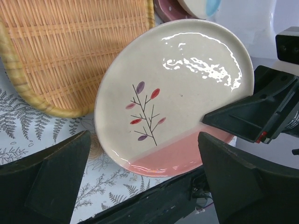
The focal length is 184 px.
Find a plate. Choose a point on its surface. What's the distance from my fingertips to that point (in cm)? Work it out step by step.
Where the fingertips would meet: at (144, 135), depth ≈ 14.9 cm
Plate: at (173, 88), depth ≈ 21.1 cm
Forward = object depth − fingertip depth = 21.1 − 14.9 = 6.2 cm
Right of the fingertips ≈ 3.3 cm
Down from the fingertips ≈ -4.6 cm
Straight-line distance = √(forward² + right² + down²) = √(6.2² + 3.3² + (-4.6)²) = 8.4 cm
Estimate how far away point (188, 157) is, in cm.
26.8
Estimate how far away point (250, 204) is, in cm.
7.6
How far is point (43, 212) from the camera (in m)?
0.083
